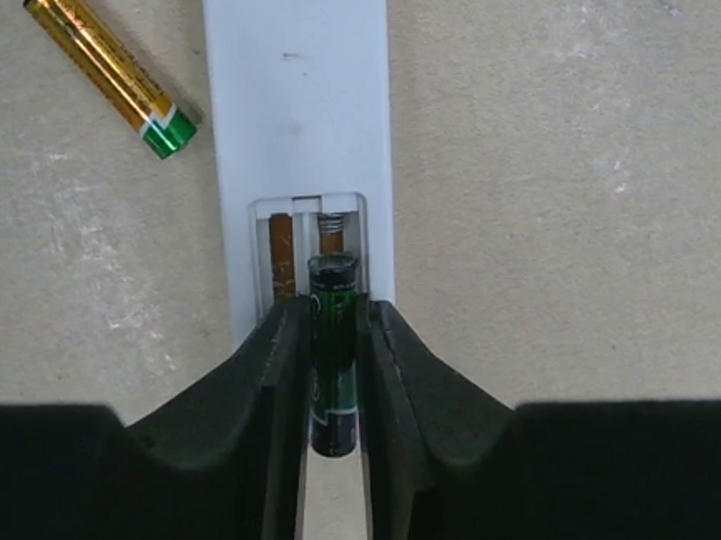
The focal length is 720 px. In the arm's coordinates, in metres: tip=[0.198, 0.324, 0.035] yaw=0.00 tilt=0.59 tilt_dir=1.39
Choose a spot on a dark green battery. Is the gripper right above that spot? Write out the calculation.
Dark green battery: at (333, 270)
Where the gripper would land: (334, 295)
Error right in the picture ≈ -0.001 m
Error up in the picture ≈ 0.007 m
Picture right, in the arm's axes = (cos(yaw), sin(yaw)) = (cos(0.00), sin(0.00)) = (1.000, 0.000)
Picture up, in the arm's axes = (-sin(yaw), cos(yaw)) = (0.000, 1.000)
Move = error right * picture right + error up * picture up = -0.001 * (1.000, 0.000) + 0.007 * (0.000, 1.000) = (-0.001, 0.007) m
Goal = tip + move = (0.198, 0.324) + (-0.001, 0.007) = (0.197, 0.331) m
Distance to move = sqrt((-0.001)^2 + 0.007^2) = 0.007 m
Lined up (within 0.02 m)? 0.007 < 0.02, so yes
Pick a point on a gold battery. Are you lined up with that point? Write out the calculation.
Gold battery: at (53, 4)
Where the gripper would land: (334, 295)
Error right in the picture ≈ -0.054 m
Error up in the picture ≈ 0.058 m
Picture right, in the arm's axes = (cos(yaw), sin(yaw)) = (cos(0.00), sin(0.00)) = (1.000, 0.000)
Picture up, in the arm's axes = (-sin(yaw), cos(yaw)) = (0.000, 1.000)
Move = error right * picture right + error up * picture up = -0.054 * (1.000, 0.000) + 0.058 * (0.000, 1.000) = (-0.054, 0.058) m
Goal = tip + move = (0.198, 0.324) + (-0.054, 0.058) = (0.144, 0.382) m
Distance to move = sqrt((-0.054)^2 + 0.058^2) = 0.079 m
Lined up (within 0.02 m)? 0.079 >= 0.02, so no
